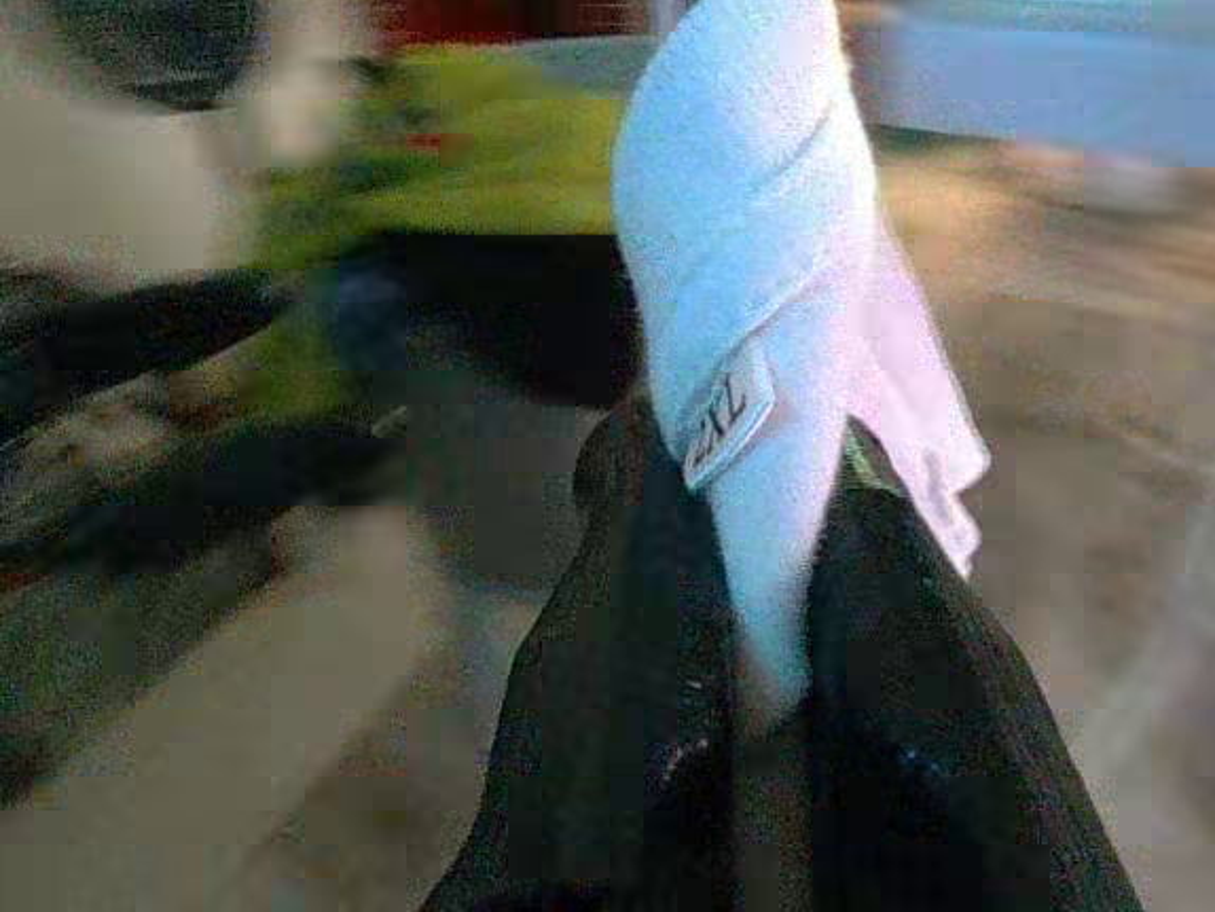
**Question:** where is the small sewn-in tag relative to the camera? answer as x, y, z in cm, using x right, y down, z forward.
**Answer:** 0.5, 0.1, 6.7

